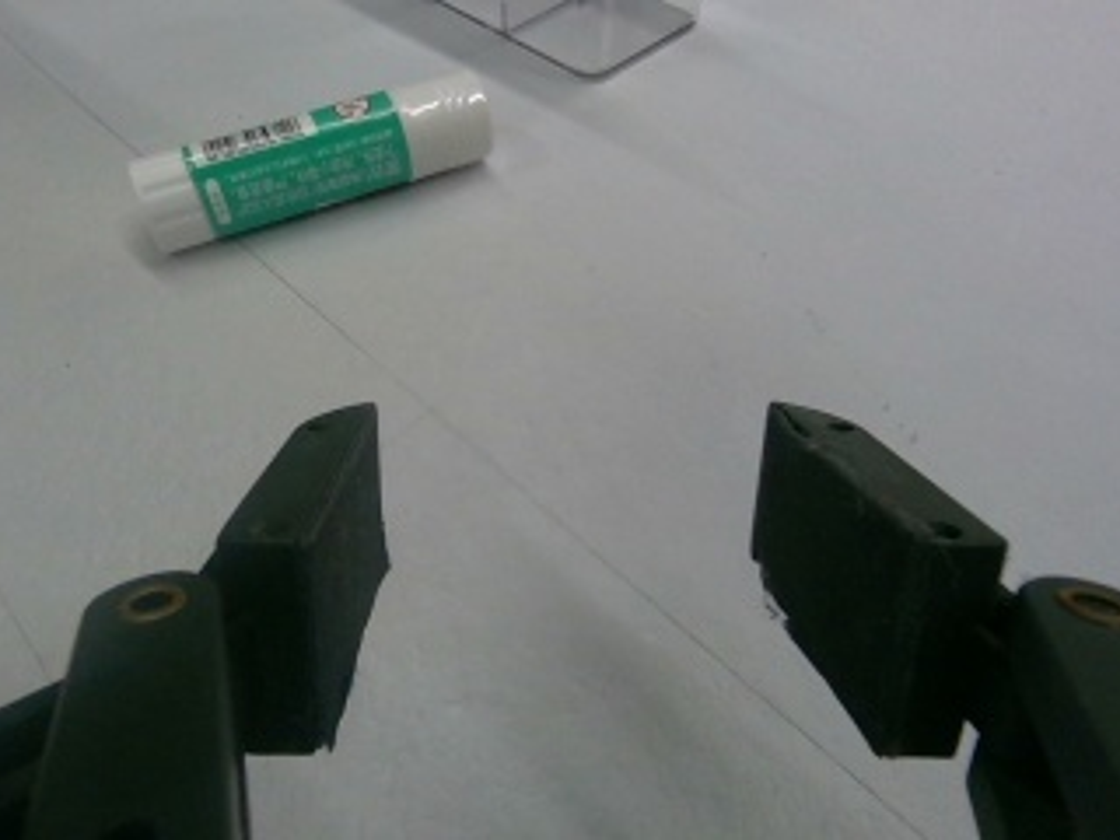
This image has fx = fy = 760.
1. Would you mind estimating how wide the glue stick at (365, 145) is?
2.4 cm
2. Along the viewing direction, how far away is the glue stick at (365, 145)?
Maybe 20.4 cm.
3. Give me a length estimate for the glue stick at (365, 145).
About 9.5 cm, I think.
